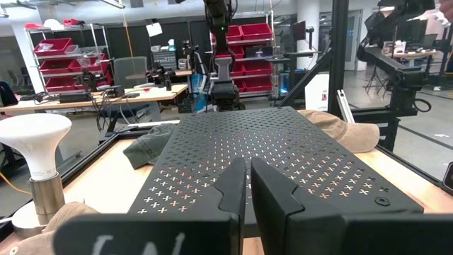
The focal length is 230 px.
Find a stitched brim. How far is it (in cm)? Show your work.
Position in the image: (359, 140)
Endpoints: (341, 138), (379, 138)
Size in pixels = 379 - 341 = 38 px
True size ≈ 9.4 cm
Distance = focal length × true size / size in pixels = 230 × 9.4 / 38 = 56.9 cm
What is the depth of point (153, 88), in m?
2.443
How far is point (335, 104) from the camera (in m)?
0.764
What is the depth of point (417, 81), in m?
0.718
